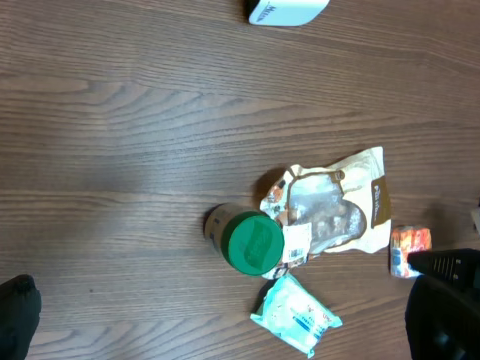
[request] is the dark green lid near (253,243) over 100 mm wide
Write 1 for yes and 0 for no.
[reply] 0
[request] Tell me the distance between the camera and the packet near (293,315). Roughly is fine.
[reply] ~435 mm
